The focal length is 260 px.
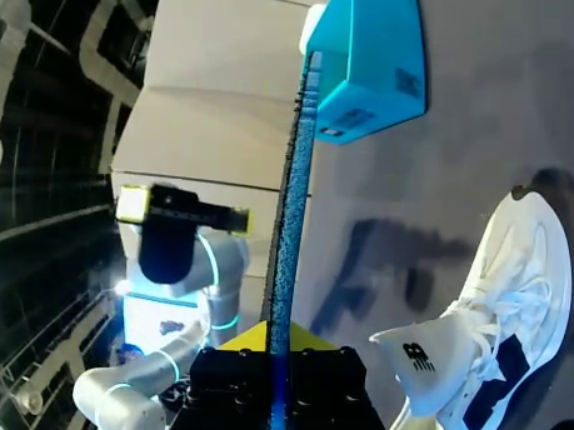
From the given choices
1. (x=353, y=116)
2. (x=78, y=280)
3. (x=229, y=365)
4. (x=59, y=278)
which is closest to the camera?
(x=229, y=365)

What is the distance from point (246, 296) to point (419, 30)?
199.7 cm

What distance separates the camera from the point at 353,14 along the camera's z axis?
1.040ft

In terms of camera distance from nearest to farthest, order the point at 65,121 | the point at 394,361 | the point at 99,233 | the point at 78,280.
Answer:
the point at 394,361
the point at 65,121
the point at 78,280
the point at 99,233

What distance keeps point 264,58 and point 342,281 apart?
168.2cm

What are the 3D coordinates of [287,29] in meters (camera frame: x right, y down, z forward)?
(0.012, -1.340, 1.555)

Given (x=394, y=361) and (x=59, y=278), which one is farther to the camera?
(x=59, y=278)

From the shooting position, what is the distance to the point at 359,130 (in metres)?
0.537

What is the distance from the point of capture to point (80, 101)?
359.9cm

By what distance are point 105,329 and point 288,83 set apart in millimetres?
6746

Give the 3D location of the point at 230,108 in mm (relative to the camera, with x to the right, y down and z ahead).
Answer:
(-390, -757, 1719)

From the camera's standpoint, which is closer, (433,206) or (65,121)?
(433,206)

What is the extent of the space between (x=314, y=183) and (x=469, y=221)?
0.684m

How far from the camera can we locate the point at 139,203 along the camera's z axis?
0.171m

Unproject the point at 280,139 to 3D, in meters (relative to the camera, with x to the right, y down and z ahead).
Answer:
(-0.041, -0.518, 1.749)

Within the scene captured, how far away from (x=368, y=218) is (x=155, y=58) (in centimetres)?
190.8

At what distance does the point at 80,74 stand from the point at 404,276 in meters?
5.749

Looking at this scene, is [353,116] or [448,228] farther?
[353,116]

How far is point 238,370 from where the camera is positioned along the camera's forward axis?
0.073 metres

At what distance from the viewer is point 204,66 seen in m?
1.618

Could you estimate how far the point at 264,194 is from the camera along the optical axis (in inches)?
65.88

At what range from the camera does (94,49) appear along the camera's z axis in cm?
335.5

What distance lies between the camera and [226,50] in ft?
5.175
